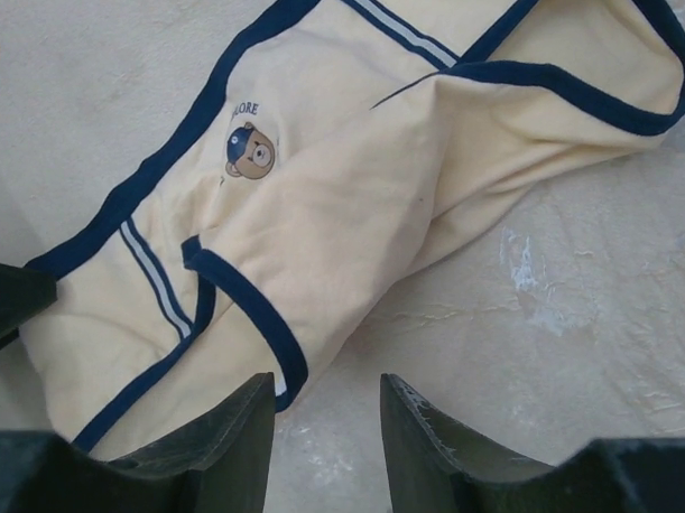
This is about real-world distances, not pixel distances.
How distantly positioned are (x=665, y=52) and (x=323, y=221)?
0.143 m

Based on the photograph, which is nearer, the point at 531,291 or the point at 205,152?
the point at 531,291

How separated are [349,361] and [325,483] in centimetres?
5.2

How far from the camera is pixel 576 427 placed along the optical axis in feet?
0.608

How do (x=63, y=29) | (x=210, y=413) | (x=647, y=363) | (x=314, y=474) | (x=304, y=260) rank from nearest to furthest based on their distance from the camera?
(x=210, y=413)
(x=304, y=260)
(x=647, y=363)
(x=314, y=474)
(x=63, y=29)

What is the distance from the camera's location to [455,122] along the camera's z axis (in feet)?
0.605

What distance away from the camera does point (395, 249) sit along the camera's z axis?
0.545 ft

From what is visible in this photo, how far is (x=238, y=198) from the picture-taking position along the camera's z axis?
20.4 cm

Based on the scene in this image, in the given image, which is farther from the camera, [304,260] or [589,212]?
[589,212]

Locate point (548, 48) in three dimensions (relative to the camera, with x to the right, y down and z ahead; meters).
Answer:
(0.081, -0.082, 0.192)

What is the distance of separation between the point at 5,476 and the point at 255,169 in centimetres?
17.5

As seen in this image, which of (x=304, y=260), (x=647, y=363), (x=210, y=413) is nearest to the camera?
(x=210, y=413)

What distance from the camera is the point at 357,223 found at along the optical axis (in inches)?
6.44

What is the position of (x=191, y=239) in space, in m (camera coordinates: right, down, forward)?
(-0.066, -0.007, 0.211)

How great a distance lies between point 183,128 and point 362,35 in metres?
0.089

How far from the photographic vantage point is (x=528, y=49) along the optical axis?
0.636 ft

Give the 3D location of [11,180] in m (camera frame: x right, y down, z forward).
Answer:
(-0.162, -0.037, 0.234)

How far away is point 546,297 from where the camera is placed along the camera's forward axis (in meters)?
0.189

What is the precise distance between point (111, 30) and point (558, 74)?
0.198 m

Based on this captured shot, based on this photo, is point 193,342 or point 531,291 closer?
point 531,291

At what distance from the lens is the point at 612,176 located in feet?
0.612

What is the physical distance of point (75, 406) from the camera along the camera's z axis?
0.712ft

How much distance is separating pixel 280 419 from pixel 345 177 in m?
0.107
